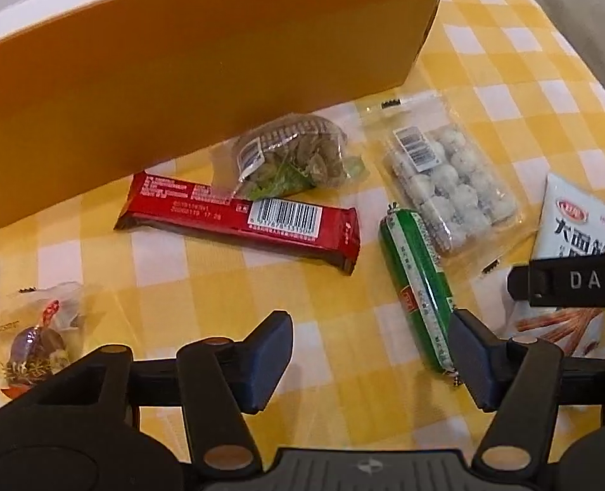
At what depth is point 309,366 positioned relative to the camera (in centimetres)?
21.4

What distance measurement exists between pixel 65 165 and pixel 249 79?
10.2cm

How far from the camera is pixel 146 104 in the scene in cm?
20.4

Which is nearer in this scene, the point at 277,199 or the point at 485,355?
the point at 485,355

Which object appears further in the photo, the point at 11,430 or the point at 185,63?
the point at 185,63

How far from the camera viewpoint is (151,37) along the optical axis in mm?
172

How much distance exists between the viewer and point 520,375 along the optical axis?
82mm

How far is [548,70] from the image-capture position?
299 mm

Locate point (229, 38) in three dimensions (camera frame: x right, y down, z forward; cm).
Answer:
(-3.4, -8.9, 19.1)

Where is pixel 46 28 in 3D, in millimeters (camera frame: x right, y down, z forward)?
(-98, -76, 143)

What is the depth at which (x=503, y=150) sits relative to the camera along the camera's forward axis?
0.266m

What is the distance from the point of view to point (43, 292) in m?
0.187

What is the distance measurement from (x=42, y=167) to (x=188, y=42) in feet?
0.314

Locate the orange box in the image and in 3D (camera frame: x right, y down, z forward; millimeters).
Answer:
(165, 64), at (-61, -76, 189)

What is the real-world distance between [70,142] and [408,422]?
0.204m

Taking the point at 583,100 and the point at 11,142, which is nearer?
the point at 11,142

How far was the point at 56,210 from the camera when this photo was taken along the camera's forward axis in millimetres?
233

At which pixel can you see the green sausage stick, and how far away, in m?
(421,286), 0.213 m

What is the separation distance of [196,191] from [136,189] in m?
0.033
